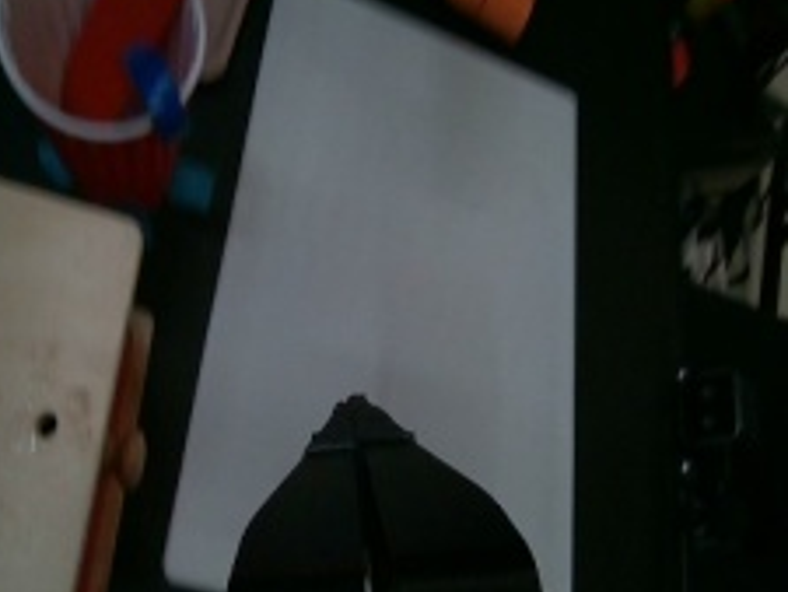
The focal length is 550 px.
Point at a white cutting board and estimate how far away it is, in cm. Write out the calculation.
Location: (404, 225)
Edges: (223, 276), (573, 346)
Span in the image = sqrt((573 - 223)**2 + (346 - 276)**2) = 357 px
True span ~ 25.5 cm
Depth = focal length * true span / span in the image = 550 * 25.5 / 357 = 39.3 cm
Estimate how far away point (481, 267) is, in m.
0.404
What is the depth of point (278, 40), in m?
0.414
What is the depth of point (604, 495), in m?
0.380
